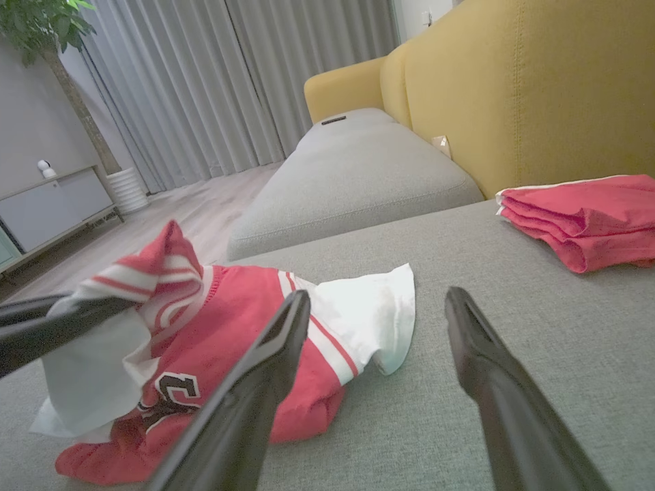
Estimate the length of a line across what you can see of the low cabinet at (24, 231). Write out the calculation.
Physical span ~ 36.9 cm
Edge pixels: (10, 195), (34, 255)
Apparent span = sqrt((34 - 10)**2 + (255 - 195)**2) = 65 px
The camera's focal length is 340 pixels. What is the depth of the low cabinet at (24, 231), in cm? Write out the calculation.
Distance = focal length * physical span / apparent span = 340 * 36.9 / 65 = 193.0 cm
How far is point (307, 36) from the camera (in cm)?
319.7
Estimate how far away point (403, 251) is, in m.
0.361
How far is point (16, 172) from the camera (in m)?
2.270
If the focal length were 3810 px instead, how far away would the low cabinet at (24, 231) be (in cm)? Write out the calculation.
Distance = focal length * physical span / apparent span = 3810 * 36.9 / 65 = 2162.9 cm
